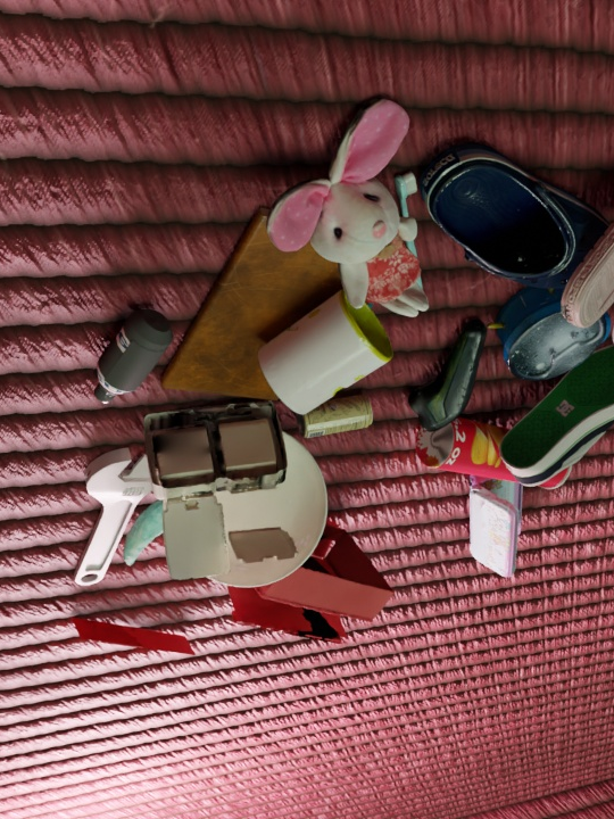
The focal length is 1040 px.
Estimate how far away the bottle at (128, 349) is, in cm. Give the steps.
Edges: (160, 312), (102, 402)
Actual span parallel to the image plane ≈ 10.1 cm
Span in the image = √((160 - 102)² + (402 - 312)²) = 107 px
Distance = focal length · actual span / span in the image = 1040 · 10.1 / 107 = 98.2 cm
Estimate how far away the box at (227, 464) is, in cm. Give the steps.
Edges: (211, 406), (211, 577)
Actual span parallel to the image plane ≈ 17.8 cm
Span in the image = 577 - 406 = 171 px
Distance = focal length · actual span / span in the image = 1040 · 17.8 / 171 = 108.3 cm
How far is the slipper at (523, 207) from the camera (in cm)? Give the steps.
Edges: (420, 169), (580, 262)
Actual span parallel to the image plane ≈ 17.5 cm
Span in the image = √((580 - 420)² + (262 - 169)²) = 185 px
Distance = focal length · actual span / span in the image = 1040 · 17.5 / 185 = 98.4 cm
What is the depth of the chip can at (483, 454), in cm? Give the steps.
Edges: (418, 437), (571, 468)
Actual span parallel to the image plane ≈ 19.7 cm
Span in the image = √((571 - 418)² + (468 - 437)²) = 156 px
Distance = focal length · actual span / span in the image = 1040 · 19.7 / 156 = 131.3 cm
